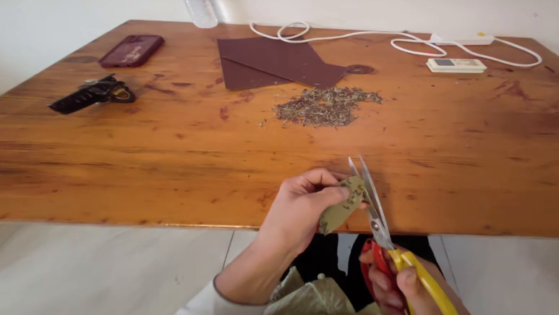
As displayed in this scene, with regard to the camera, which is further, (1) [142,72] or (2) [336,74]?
(1) [142,72]

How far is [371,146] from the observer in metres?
0.327

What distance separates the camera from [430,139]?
0.319m

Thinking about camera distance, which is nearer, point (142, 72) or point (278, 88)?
point (278, 88)

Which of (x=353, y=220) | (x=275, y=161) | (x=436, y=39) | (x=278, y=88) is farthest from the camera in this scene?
(x=436, y=39)

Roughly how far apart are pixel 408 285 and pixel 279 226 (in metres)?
0.126

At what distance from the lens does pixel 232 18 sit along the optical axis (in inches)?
23.49

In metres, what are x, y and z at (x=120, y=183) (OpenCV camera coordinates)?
(-0.196, 0.039, 0.347)

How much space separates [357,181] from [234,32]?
0.628 m

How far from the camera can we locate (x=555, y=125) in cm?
30.2

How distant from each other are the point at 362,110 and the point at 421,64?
0.847ft

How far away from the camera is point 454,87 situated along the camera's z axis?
38.1 centimetres

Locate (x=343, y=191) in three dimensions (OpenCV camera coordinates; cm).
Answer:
(6.8, 4.8, 24.0)

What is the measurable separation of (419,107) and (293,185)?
30.8 cm

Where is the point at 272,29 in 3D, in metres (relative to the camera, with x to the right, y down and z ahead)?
(-0.023, -0.476, 0.592)

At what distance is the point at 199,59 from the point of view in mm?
514

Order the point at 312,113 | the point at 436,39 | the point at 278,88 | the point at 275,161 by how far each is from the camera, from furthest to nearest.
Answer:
the point at 436,39 → the point at 278,88 → the point at 312,113 → the point at 275,161

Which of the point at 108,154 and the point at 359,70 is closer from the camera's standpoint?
the point at 108,154

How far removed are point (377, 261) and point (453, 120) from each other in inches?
12.14

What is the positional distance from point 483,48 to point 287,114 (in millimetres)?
578

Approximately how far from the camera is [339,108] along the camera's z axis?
377 millimetres

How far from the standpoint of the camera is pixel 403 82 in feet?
1.332

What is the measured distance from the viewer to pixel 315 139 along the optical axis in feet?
1.138
